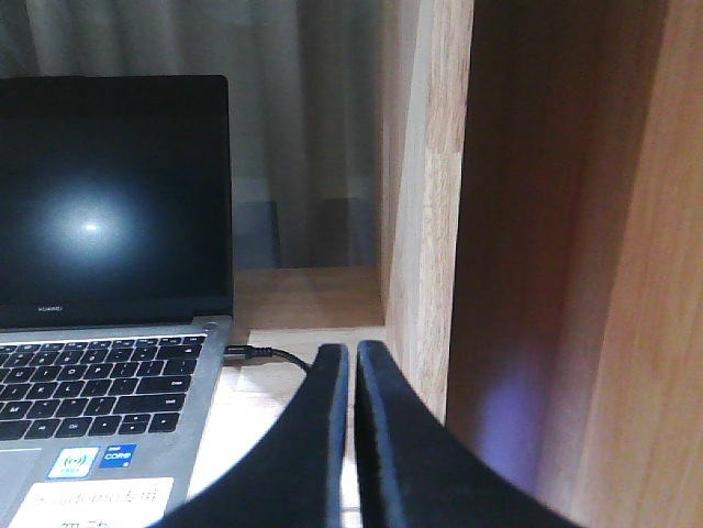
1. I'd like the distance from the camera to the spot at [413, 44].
295 mm
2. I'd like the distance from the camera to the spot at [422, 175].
274 mm
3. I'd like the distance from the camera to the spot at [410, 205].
325 mm
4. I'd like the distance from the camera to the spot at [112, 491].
311 mm
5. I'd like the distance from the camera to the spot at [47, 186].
475 mm
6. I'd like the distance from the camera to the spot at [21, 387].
388 mm
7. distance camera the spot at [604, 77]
293 mm
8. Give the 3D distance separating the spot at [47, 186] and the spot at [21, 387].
178 mm
